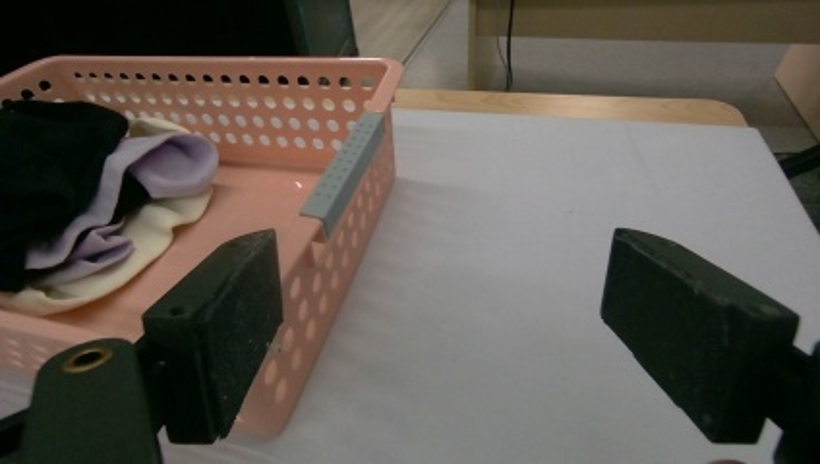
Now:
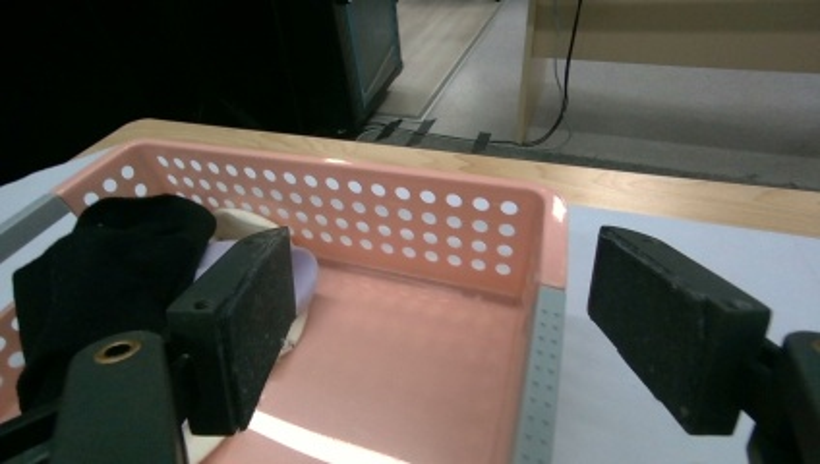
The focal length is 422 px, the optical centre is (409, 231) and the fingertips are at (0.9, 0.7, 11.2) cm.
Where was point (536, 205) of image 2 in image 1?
[385, 76]
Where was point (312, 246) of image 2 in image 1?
[221, 150]
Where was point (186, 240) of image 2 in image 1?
[96, 130]
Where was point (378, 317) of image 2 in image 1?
[271, 195]
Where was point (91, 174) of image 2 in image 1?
[5, 83]
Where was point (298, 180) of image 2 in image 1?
[199, 81]
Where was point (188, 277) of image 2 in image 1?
[99, 159]
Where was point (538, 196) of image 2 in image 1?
[384, 66]
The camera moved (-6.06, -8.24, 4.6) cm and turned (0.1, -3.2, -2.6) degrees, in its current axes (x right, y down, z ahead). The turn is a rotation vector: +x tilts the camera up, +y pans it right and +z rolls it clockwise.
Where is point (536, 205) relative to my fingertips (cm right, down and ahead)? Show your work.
In image 1: (385, 76)
Lens distortion: small
Without the rotation = (385, 76) rotated by (-0.1, 3.2, 2.6) degrees = (416, 77)
Parallax in y = 77 - 205 = -128 px
Pixels from centre = 77 - 231 = -154 px
Depth = (focal length * move down - pixels from centre * move ahead) / parallax = (422 * (-8.24) - (-154) * 4.6) / (-128) = (-3477.28 - (-708.4)) / (-128) = -2768.88 / (-128) = 21.6 cm
Right of the camera = (x - centre x) * depth / focal length = (536 - 409) * 21.6 / 422 = 6.5 cm
Down from the camera = (y - centre y) * depth / focal length = (205 - 231) * 21.6 / 422 = -1.3 cm
Offset = (right, down, depth) - fingertips = (6.5, -1.3, 21.6) - (0.9, 0.7, 11.2) = (5.6, -2.0, 10.4) cm
Between the fingers? no
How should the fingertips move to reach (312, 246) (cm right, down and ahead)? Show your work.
In image 1: (221, 150)
Lens distortion: small
Without the rotation = (221, 150) rotated by (-0.1, 3.2, 2.6) degrees = (252, 145)
Parallax in y = 145 - 246 = -101 px
Pixels from centre = 145 - 231 = -86 px
Depth = (focal length * move down - pixels from centre * move ahead) / parallax = (422 * (-8.24) - (-86) * 4.6) / (-101) = (-3477.28 - (-395.6)) / (-101) = -3081.68 / (-101) = 30.5 cm
Right of the camera = (x - centre x) * depth / focal length = (312 - 409) * 30.5 / 422 = -7.0 cm
Down from the camera = (y - centre y) * depth / focal length = (246 - 231) * 30.5 / 422 = 1.1 cm
Offset = (right, down, depth) - fingertips = (-7.0, 1.1, 30.5) - (0.9, 0.7, 11.2) = (-7.9, 0.4, 19.3) cm
Between the fingers? no
